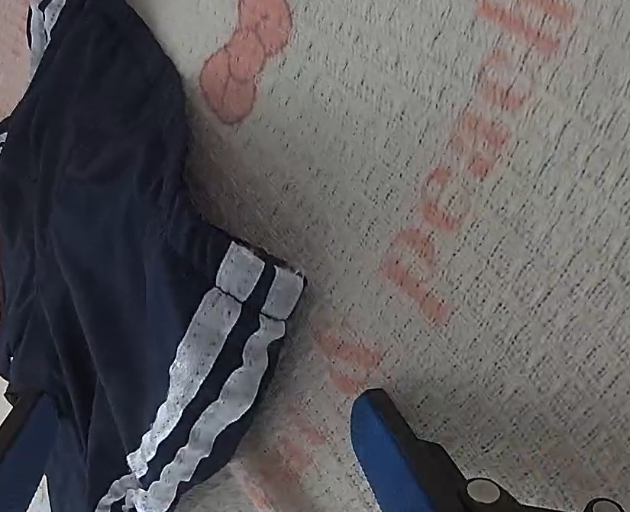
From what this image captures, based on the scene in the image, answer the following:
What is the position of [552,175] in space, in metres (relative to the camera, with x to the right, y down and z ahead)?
(0.048, -0.015, 0.084)

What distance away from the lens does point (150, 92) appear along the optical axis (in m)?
0.166

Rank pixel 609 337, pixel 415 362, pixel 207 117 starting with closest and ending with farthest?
pixel 609 337, pixel 415 362, pixel 207 117

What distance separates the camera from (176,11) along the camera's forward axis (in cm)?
16.6

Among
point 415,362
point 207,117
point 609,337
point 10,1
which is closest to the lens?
point 609,337

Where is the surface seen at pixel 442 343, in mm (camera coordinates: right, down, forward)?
(29, 19, 101)

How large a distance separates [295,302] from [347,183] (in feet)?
0.113

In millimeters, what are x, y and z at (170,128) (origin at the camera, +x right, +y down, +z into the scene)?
(-50, -46, 159)

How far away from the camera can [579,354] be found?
0.080m

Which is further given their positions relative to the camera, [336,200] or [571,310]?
[336,200]

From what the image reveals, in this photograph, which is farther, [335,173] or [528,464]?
[335,173]

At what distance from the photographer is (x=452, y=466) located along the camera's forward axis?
8.1 cm

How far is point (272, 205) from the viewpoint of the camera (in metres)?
0.135

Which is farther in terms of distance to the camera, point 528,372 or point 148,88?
point 148,88

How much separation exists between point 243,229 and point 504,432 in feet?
0.309

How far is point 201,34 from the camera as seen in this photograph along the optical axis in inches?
6.13

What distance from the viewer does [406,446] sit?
0.087 meters

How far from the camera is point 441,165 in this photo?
0.332 ft

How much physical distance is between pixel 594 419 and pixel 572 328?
0.019 metres

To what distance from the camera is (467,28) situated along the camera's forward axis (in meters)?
0.094

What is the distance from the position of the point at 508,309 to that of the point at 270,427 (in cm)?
8.0

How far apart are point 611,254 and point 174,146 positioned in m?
0.138

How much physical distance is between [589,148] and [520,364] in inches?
1.74
